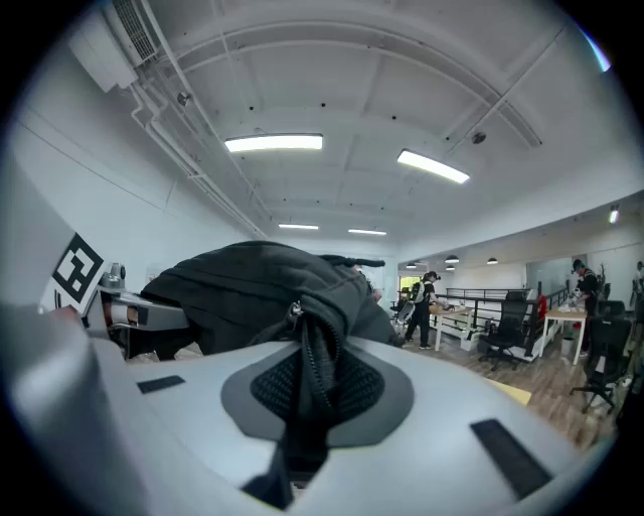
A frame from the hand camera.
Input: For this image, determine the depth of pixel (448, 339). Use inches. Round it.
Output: ~103 inches
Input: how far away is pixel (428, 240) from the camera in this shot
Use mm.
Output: ~3966 millimetres
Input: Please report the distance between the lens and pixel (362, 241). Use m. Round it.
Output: ~5.52 metres
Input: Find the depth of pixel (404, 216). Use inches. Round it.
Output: ~190 inches
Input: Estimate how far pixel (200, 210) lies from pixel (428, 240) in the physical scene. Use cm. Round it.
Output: ~586 centimetres
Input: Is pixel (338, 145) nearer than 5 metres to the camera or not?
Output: yep
